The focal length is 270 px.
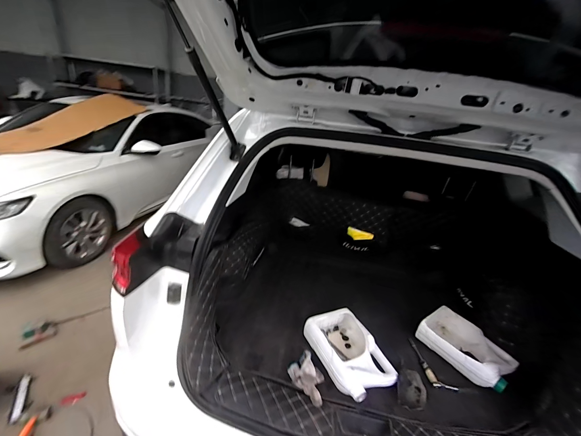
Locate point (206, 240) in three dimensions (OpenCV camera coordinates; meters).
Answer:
(-0.242, 0.063, 0.772)

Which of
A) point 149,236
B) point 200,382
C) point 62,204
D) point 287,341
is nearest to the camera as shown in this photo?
point 149,236

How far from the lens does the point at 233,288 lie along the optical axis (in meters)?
1.163

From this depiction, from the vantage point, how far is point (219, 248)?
0.795 metres

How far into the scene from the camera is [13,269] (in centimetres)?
193.2

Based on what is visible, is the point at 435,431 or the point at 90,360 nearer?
the point at 435,431

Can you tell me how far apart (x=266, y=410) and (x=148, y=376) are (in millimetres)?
363

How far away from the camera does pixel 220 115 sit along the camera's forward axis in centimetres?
75.9

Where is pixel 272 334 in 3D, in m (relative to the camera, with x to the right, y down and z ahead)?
(-0.072, 0.467, 1.080)

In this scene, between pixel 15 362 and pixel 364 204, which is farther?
pixel 15 362

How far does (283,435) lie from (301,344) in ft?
1.064

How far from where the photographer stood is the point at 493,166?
0.873 meters

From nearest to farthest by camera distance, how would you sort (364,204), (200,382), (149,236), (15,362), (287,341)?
(149,236), (200,382), (287,341), (364,204), (15,362)

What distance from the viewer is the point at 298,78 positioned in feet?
2.560

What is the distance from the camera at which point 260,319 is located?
113.4 centimetres

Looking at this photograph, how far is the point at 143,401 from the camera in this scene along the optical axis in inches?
31.02

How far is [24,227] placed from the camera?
198.7 cm

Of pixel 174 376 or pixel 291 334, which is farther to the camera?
pixel 291 334

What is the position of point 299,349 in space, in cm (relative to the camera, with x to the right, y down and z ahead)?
(3.4, 49.1, 100.6)

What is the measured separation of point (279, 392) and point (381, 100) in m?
0.930

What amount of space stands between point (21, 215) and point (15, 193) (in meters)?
0.201

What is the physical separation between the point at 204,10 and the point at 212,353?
0.920 metres

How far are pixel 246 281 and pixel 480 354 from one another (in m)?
0.997
